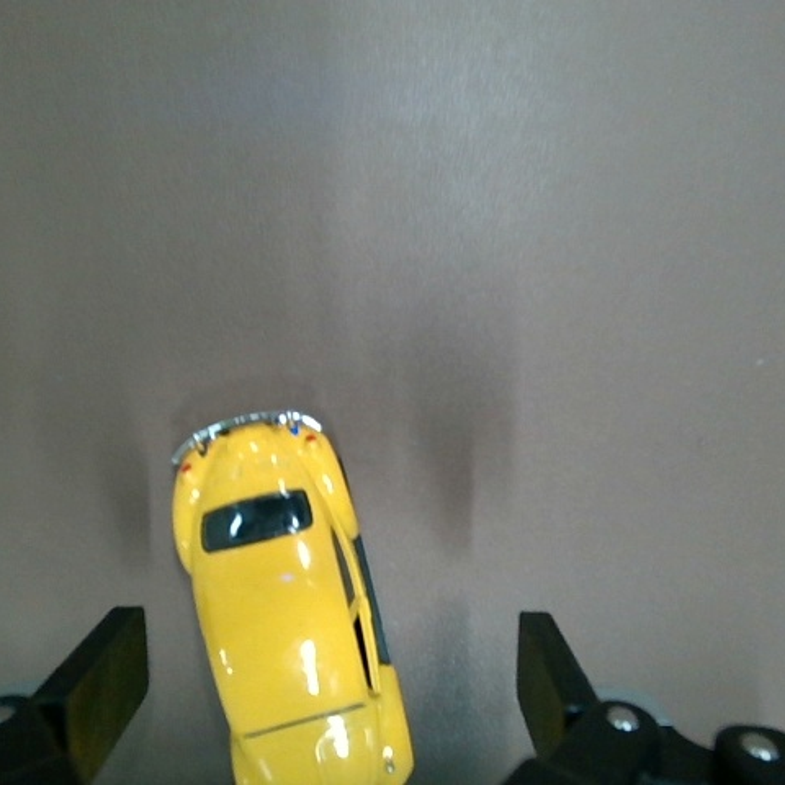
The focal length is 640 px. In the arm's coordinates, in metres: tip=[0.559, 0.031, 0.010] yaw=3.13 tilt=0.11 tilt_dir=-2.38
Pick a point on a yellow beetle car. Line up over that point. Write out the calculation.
Yellow beetle car: at (287, 615)
Going straight down, the gripper lands at: (338, 625)
Error right in the image ≈ -0.013 m
Error up in the image ≈ 0.009 m
Image right, in the arm's axes = (cos(yaw), sin(yaw)) = (cos(3.13), sin(3.13)) = (-1.000, 0.012)
Image up, in the arm's axes = (-sin(yaw), cos(yaw)) = (-0.012, -1.000)
Move = error right × image right + error up × image up = -0.013 × (-1.000, 0.012) + 0.009 × (-0.012, -1.000) = (0.013, -0.009) m
Goal = tip + move = (0.559, 0.031) + (0.013, -0.009) = (0.572, 0.022) m
Distance to move = √(0.013² + (-0.009)²) = 0.016 m
Lined up already (within 0.02 m)? 0.016 < 0.02, so yes
